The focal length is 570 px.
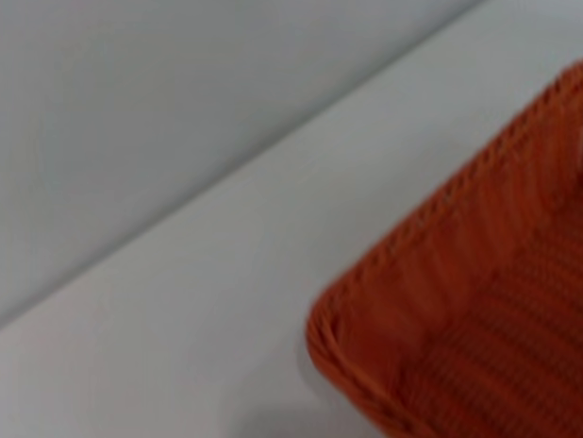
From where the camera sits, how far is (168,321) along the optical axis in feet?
1.370

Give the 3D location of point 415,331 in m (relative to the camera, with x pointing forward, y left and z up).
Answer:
(0.367, -0.079, -0.072)

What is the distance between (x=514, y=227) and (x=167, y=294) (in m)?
0.252

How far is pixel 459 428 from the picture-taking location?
13.43 inches

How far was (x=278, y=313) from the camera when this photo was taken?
405mm

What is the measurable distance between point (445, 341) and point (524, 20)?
0.328 meters

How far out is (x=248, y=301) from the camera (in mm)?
415

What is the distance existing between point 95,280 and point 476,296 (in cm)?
28.4

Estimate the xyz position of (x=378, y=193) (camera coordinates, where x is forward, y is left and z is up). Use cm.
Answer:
(45.0, -6.8, 2.0)

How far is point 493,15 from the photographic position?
1.795 feet

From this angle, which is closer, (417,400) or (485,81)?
(417,400)

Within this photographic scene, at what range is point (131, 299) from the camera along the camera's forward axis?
1.425 ft

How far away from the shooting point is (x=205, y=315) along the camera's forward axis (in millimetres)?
415

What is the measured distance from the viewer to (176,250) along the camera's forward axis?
17.86 inches

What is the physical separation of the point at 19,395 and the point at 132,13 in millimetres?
275

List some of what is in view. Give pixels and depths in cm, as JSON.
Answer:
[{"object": "basket", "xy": [465, 321], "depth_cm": 37.7}]
